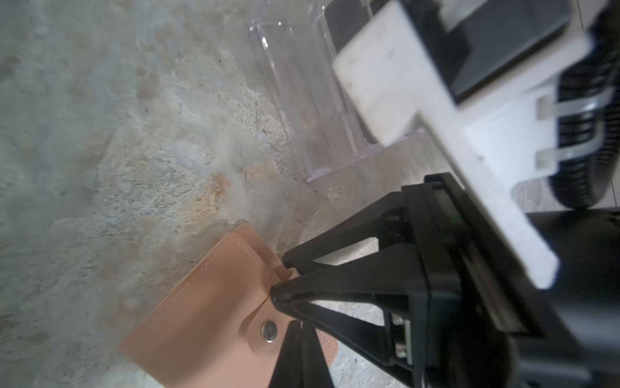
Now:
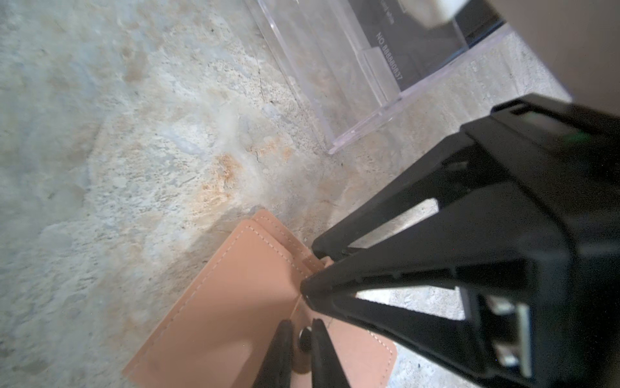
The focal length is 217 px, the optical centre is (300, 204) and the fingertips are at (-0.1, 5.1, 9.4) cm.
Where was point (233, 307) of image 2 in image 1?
[211, 301]
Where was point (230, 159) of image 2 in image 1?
[222, 177]
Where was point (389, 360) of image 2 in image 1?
[332, 353]
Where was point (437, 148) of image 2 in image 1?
[383, 200]
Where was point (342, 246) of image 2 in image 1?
[307, 260]
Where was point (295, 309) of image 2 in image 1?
[263, 308]
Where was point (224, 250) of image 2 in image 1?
[211, 256]
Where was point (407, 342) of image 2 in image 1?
[344, 340]
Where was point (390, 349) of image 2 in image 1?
[334, 345]
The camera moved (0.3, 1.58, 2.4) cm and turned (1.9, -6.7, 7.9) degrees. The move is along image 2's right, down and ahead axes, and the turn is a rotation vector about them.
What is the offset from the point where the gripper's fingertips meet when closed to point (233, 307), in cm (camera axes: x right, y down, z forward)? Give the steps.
In image 1: (211, 301)
Lens distortion: small
Without the rotation = (211, 301) rotated by (-1.9, 6.7, -7.9) degrees = (252, 315)
Parallax in x = 252 - 233 = 19 px
Pixels from centre = 252 - 300 = -48 px
Depth = (focal length · move right - pixels from centre · move ahead) / parallax = (217 · 0.3 - (-48) · 2.4) / 19 = (65.1 - (-115.2)) / 19 = 180.3 / 19 = 9.5 cm
Right of the camera ≈ -2.9 cm
Down from the camera ≈ 4.2 cm
From the fingertips = (right, down, depth) - fingertips = (-2.9, 4.2, 9.5) - (-0.1, 5.1, 9.4) = (-2.8, -0.9, 0.1) cm
Between the fingers? maybe
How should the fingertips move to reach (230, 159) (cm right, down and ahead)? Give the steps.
In image 1: (222, 177)
Lens distortion: small
Without the rotation = (222, 177) rotated by (-1.9, 6.7, -7.9) degrees = (247, 194)
Parallax in y = 194 - 159 = 35 px
Pixels from centre = 194 - 204 = -10 px
Depth = (focal length · move down - pixels from centre · move ahead) / parallax = (217 · 1.58 - (-10) · 2.4) / 35 = (342.86 - (-24)) / 35 = 366.86 / 35 = 10.5 cm
Right of the camera ≈ -3.4 cm
Down from the camera ≈ -2.0 cm
From the fingertips = (right, down, depth) - fingertips = (-3.4, -2.0, 10.5) - (-0.1, 5.1, 9.4) = (-3.3, -7.1, 1.1) cm
Between the fingers? no
